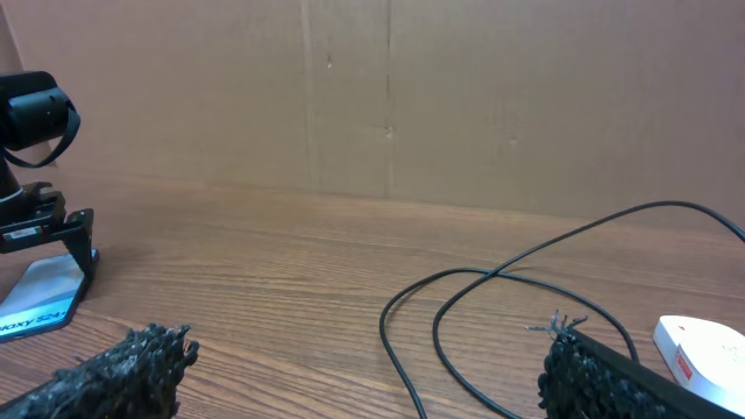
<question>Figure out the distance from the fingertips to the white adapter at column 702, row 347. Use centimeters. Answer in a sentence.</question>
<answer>The white adapter at column 702, row 347 lies roughly 34.6 centimeters from the fingertips.</answer>
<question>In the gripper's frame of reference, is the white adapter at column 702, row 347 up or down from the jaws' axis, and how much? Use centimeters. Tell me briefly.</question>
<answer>Go 15.6 centimeters down.</answer>
